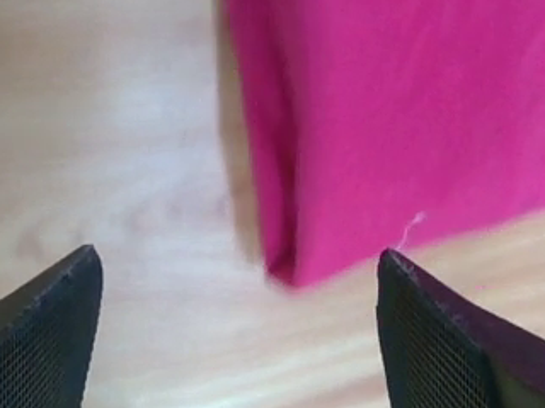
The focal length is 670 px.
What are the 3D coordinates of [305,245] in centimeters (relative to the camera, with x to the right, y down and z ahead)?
(1.2, 1.5, 24.8)

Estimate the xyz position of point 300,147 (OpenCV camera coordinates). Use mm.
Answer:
(10, -20, 238)

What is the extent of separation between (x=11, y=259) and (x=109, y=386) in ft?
0.224

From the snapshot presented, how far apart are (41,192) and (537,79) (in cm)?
19.6

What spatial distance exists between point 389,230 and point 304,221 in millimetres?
38

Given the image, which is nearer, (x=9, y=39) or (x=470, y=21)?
(x=9, y=39)

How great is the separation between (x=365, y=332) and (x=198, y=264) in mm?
95

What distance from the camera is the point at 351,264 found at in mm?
263

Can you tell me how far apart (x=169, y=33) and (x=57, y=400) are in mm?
147

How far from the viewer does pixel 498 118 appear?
265 millimetres

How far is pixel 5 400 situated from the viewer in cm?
9.1

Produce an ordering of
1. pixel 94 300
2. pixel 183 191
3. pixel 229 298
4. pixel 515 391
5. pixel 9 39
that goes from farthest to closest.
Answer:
pixel 229 298
pixel 183 191
pixel 9 39
pixel 94 300
pixel 515 391

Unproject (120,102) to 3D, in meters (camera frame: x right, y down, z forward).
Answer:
(-0.053, -0.035, 0.228)

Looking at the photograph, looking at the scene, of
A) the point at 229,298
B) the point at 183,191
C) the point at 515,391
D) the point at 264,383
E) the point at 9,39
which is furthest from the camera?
the point at 264,383

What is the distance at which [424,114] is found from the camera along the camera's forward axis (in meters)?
0.249

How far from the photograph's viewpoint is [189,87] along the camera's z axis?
0.237 meters

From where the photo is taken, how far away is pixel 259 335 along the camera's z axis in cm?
28.7

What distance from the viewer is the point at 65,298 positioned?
0.120m

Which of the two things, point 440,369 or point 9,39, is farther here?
point 9,39

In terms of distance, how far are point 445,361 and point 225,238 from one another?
16.8cm

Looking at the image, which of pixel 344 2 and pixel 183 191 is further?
pixel 183 191

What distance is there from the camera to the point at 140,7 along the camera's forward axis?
0.220 m

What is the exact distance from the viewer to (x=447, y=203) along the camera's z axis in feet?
0.885
